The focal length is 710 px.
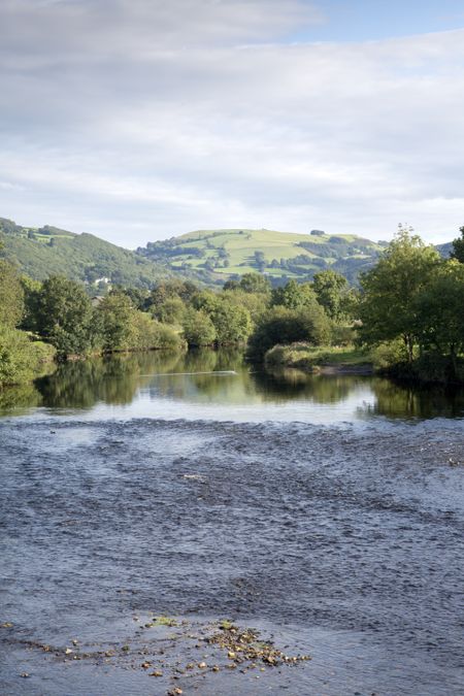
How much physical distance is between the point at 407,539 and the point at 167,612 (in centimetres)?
870

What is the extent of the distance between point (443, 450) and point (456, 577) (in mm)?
17095

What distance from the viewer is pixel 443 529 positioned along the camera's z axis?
914 inches

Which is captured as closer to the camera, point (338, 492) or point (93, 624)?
point (93, 624)

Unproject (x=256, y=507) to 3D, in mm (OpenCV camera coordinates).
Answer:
(896, 5911, 26266)

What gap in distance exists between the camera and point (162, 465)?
110 feet

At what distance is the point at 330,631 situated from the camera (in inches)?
642

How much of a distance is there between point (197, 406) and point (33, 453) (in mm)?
18770

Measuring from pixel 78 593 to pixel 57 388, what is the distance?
5371cm

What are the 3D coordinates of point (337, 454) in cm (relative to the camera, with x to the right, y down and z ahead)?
(527, 529, 3541)

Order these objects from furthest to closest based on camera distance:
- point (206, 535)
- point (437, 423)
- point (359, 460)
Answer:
1. point (437, 423)
2. point (359, 460)
3. point (206, 535)

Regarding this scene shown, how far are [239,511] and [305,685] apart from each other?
38.7 ft

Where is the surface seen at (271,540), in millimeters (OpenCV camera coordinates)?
(1258, 6108, 22500)

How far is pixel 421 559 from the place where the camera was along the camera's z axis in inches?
810

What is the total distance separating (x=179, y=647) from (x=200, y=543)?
267 inches

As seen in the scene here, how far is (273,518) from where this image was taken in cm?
2494

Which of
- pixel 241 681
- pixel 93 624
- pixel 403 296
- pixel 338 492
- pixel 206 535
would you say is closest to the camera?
pixel 241 681

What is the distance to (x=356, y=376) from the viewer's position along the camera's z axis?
76438 millimetres

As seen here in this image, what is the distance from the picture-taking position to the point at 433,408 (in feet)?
163

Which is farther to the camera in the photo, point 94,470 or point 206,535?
point 94,470

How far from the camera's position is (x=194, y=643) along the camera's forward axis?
51.4 feet

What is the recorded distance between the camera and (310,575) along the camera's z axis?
19.6 m

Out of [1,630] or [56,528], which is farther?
[56,528]
